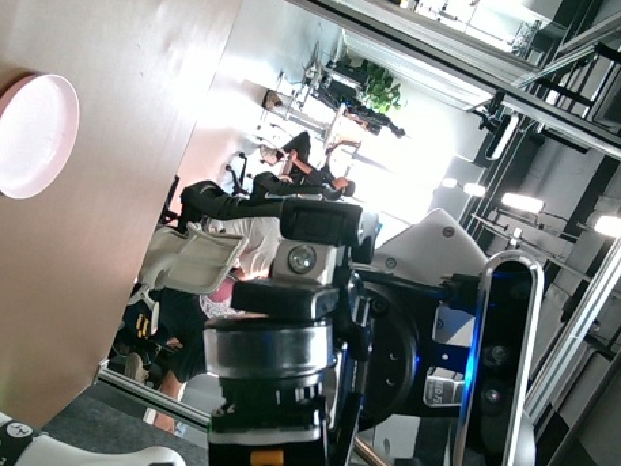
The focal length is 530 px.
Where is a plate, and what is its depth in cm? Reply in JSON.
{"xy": [33, 125], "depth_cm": 75.0}
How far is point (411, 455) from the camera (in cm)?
29.2
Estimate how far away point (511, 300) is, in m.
0.225
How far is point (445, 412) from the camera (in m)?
0.249
